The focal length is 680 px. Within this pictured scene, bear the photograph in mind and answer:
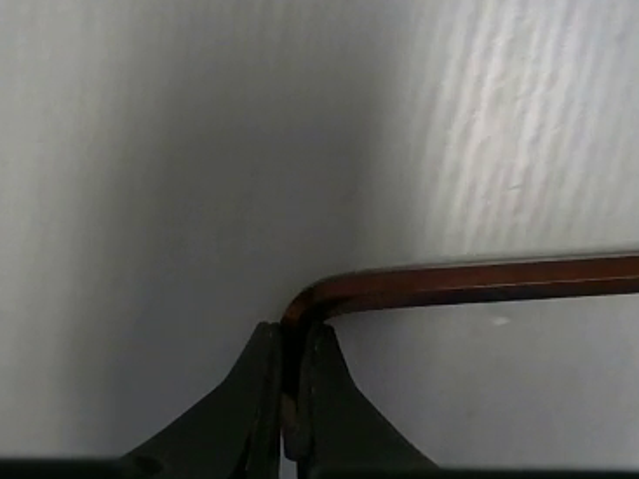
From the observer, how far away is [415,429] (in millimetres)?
155

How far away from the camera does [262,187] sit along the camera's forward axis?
5.83 inches

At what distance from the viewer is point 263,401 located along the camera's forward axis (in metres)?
0.099

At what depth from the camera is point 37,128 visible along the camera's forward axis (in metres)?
0.150

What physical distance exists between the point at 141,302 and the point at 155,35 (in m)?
0.058

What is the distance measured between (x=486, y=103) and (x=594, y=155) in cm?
2.5

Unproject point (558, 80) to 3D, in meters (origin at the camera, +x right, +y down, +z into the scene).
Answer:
(0.049, -0.032, 0.139)

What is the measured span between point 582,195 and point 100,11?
108mm

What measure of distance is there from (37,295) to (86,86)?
49 millimetres

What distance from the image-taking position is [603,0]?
0.136 meters

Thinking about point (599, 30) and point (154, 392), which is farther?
point (154, 392)

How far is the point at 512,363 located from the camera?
0.493 ft

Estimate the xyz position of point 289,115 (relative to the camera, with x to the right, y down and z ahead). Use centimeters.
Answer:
(-0.6, -2.6, 14.5)

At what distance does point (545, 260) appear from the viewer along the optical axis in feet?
0.477

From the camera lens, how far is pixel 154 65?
0.145m

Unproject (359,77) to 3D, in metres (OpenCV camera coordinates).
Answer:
(0.008, -0.033, 0.142)

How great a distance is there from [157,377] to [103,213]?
0.130 feet

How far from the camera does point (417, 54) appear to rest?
0.460 ft

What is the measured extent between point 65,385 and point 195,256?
46mm
